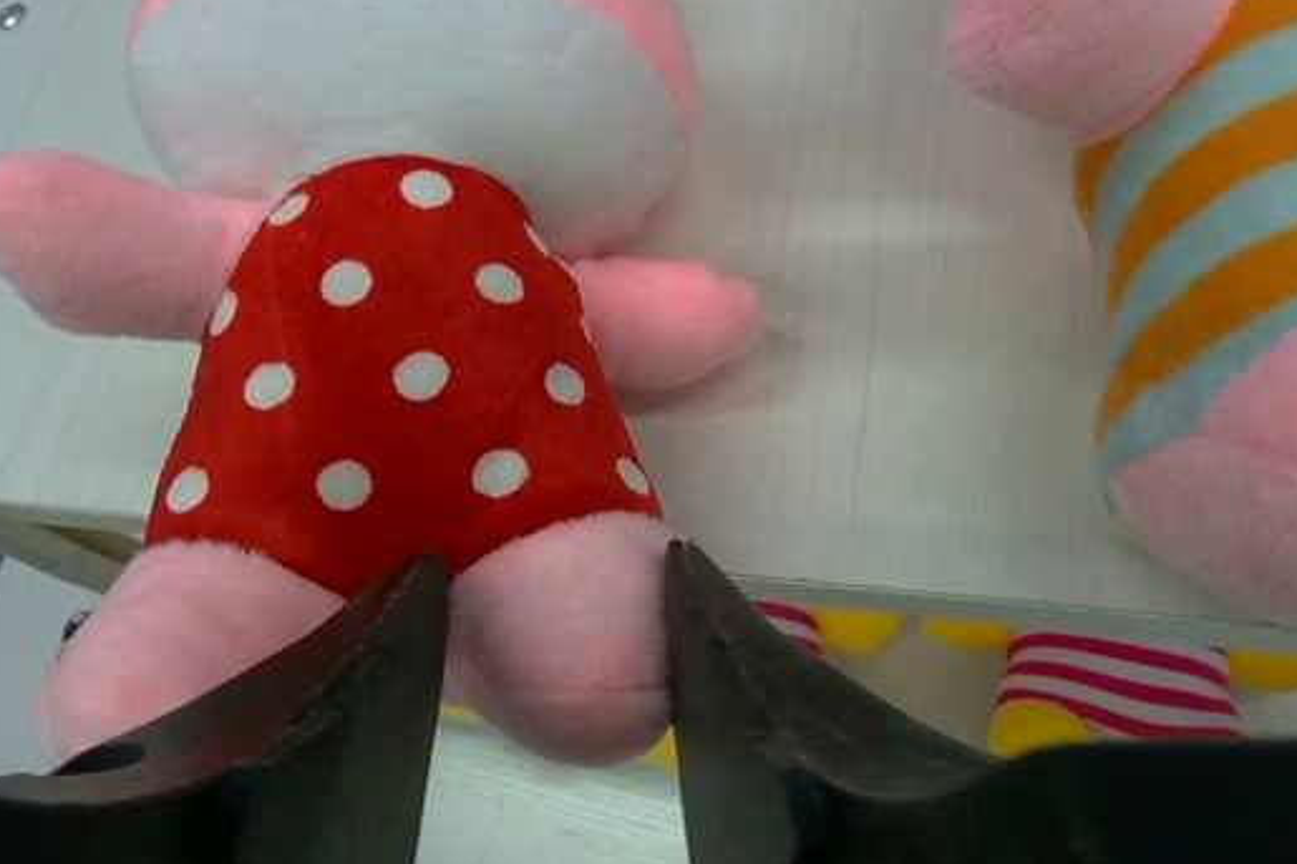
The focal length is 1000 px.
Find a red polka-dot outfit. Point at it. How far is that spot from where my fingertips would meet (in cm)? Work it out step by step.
Where the fingertips would meet: at (554, 569), depth ≈ 14.9 cm
Red polka-dot outfit: at (401, 396), depth ≈ 14.4 cm
Forward = object depth - fingertip depth = 14.4 - 14.9 = -0.5 cm
Right of the fingertips ≈ -2.2 cm
Down from the fingertips ≈ -2.6 cm
Total distance = sqrt(forward^2 + right^2 + down^2) = sqrt((-0.5)^2 + (-2.2)^2 + (-2.6)^2) = 3.4 cm
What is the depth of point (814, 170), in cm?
21.8
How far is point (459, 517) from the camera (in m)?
0.14
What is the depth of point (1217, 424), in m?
0.12
